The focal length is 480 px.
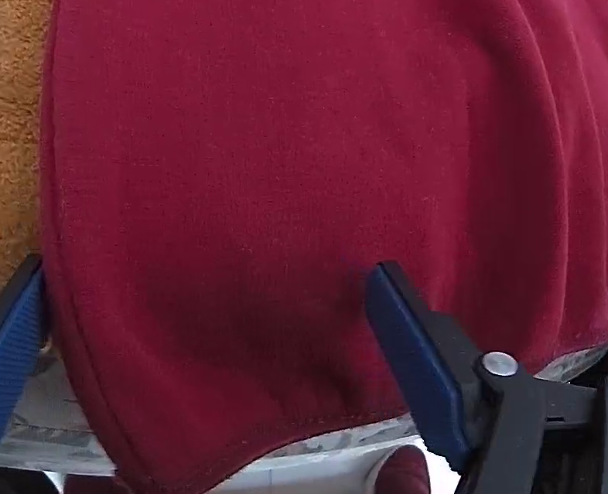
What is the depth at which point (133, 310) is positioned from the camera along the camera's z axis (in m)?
0.104

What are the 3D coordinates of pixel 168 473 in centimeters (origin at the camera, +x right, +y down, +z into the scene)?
(-2.8, 5.5, 10.0)

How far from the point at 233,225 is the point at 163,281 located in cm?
2.2

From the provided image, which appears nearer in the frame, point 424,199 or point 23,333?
point 23,333

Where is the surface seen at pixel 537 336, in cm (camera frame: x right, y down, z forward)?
(8.1, 3.4, 14.9)

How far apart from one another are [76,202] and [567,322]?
0.175 m

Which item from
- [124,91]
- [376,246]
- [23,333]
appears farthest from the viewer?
[376,246]

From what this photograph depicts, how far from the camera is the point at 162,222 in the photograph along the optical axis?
109 millimetres

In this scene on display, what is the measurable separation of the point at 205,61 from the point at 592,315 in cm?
17.3

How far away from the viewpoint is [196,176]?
0.114 m

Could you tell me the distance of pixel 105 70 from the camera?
10.5cm

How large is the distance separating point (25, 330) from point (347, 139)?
0.097m

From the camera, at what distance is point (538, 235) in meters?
0.151

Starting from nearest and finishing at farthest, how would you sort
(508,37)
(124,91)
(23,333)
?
1. (23,333)
2. (124,91)
3. (508,37)

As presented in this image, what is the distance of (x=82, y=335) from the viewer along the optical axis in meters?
0.095

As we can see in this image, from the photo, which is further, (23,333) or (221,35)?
(221,35)

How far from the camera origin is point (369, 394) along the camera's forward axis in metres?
0.132

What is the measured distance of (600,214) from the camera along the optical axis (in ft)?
0.560

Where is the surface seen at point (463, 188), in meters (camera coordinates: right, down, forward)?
(0.054, -0.018, 0.154)

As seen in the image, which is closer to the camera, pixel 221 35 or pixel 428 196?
pixel 221 35

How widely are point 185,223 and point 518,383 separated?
0.267 ft

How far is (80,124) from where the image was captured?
0.100 m

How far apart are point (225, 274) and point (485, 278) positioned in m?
0.090
